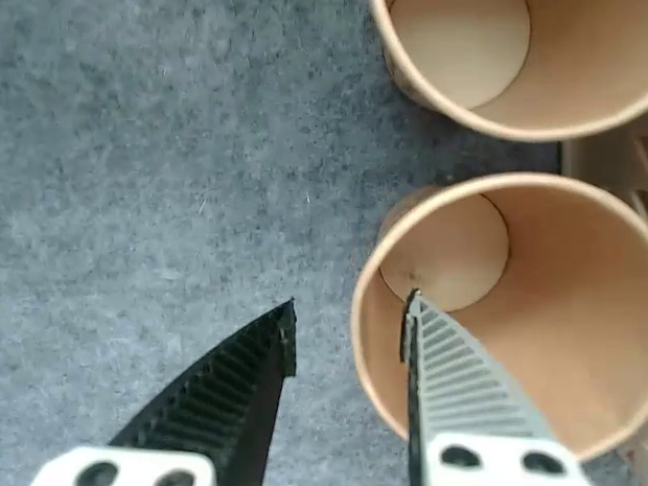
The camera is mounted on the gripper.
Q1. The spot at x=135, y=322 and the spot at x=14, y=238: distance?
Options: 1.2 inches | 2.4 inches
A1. 2.4 inches

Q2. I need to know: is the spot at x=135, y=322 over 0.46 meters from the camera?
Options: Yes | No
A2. No

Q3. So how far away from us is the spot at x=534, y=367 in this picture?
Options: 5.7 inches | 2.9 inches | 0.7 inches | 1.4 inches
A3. 5.7 inches

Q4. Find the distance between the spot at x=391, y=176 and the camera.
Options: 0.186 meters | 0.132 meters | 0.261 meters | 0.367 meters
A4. 0.186 meters

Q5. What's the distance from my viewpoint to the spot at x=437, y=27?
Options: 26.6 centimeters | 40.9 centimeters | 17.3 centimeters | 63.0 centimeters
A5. 17.3 centimeters

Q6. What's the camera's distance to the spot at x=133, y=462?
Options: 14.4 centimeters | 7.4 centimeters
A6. 7.4 centimeters

